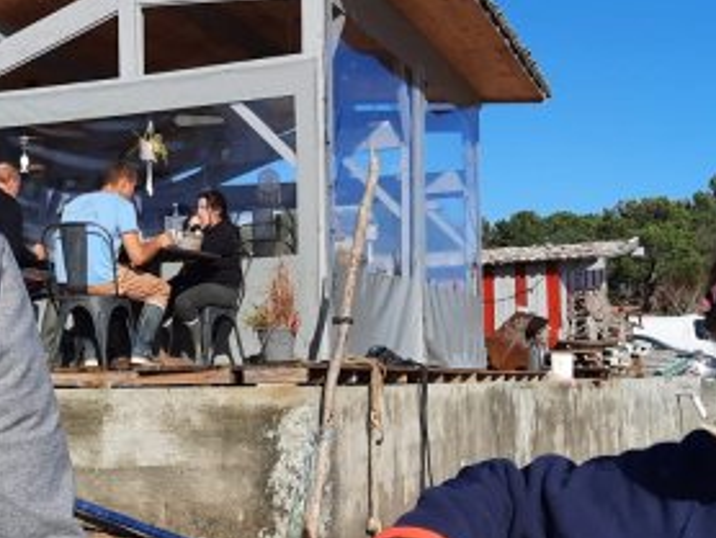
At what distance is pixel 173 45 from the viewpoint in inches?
467

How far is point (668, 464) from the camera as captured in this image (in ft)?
6.69

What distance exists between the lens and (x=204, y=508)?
7.63 meters

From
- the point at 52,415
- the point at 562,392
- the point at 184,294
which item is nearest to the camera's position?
the point at 52,415

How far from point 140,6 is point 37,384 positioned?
897 cm

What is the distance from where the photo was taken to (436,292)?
42.8ft

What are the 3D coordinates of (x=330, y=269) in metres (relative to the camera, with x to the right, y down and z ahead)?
(-0.23, 0.00, 10.01)

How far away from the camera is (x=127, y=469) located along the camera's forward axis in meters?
7.74

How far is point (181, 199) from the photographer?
419 inches

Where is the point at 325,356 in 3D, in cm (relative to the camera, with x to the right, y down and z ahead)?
(-26, 70, 978)

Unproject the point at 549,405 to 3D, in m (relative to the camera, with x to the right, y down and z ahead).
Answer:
(2.24, 1.60, 14.40)

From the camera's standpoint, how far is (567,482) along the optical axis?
203 centimetres

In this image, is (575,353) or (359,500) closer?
(359,500)

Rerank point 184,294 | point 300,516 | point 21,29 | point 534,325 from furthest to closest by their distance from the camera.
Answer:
point 534,325 → point 21,29 → point 184,294 → point 300,516

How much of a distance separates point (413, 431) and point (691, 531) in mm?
7493

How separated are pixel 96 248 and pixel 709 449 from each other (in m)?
6.95

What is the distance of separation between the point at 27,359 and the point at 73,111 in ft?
29.0

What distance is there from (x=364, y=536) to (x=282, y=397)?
55.4 inches

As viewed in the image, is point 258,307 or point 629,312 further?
point 629,312

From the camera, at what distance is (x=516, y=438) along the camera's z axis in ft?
42.3

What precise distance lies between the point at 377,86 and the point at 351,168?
1084 mm

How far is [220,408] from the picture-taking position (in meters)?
7.66

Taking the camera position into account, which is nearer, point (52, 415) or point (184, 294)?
point (52, 415)
